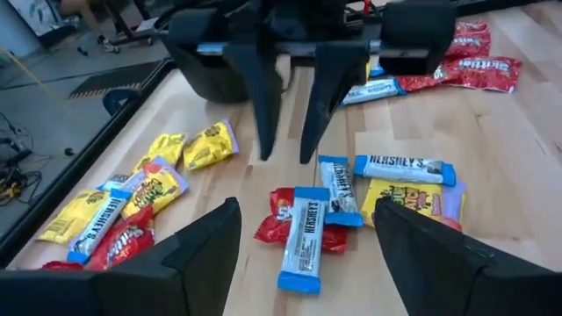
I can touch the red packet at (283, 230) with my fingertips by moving 0.011 metres to the left, 0.093 metres down and 0.125 metres forward.
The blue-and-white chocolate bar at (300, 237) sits 0.242 metres from the camera.
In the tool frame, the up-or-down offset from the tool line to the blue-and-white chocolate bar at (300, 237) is 0.089 metres down.
